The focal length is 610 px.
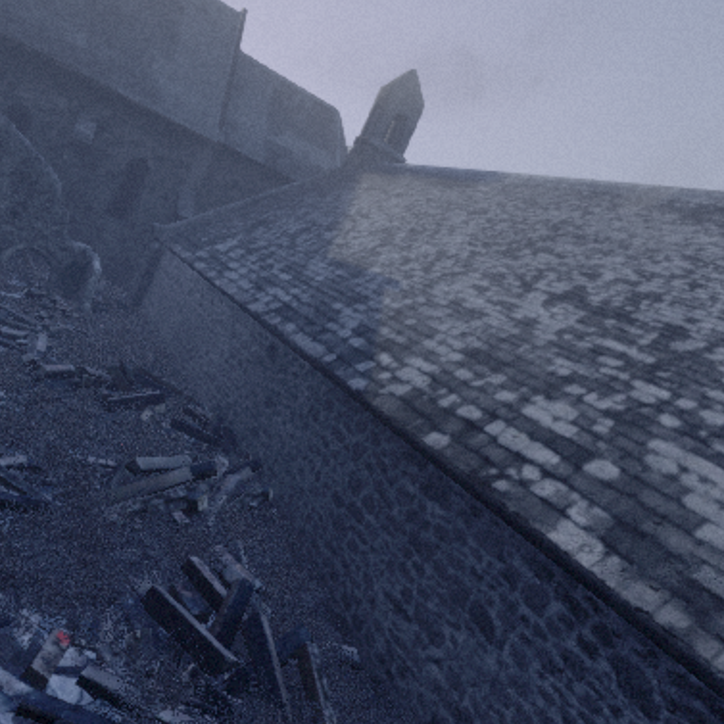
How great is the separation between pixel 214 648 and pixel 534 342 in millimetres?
5824

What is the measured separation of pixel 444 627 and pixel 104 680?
3.44m

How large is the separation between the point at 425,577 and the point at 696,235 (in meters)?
8.40

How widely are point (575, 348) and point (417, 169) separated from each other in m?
14.3

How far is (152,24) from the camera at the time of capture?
23129 mm

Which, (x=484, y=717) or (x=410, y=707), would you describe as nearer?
(x=484, y=717)

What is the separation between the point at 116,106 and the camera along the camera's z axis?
21679 mm

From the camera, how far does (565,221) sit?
44.6ft

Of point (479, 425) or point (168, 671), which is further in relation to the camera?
point (479, 425)

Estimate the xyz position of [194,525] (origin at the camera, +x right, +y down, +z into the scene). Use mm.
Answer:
(-2337, 2220, 8858)

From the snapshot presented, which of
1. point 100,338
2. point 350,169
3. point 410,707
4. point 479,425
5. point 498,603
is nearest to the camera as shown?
point 498,603

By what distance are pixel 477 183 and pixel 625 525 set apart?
14.0m

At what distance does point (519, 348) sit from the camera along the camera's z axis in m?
9.20

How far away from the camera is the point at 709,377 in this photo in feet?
25.2

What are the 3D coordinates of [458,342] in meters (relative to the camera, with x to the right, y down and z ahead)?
(1.52, -0.35, 9.81)

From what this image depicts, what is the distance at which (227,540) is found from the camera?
29.6ft

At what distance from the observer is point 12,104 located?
805 inches

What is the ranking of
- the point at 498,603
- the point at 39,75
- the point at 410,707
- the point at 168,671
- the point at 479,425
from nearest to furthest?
1. the point at 168,671
2. the point at 498,603
3. the point at 410,707
4. the point at 479,425
5. the point at 39,75

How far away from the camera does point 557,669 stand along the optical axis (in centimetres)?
595

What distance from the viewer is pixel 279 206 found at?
2169 cm

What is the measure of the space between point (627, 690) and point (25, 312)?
50.8 ft

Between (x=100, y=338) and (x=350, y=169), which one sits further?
(x=350, y=169)

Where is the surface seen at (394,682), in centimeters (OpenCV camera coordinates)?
(36, 358, 748)
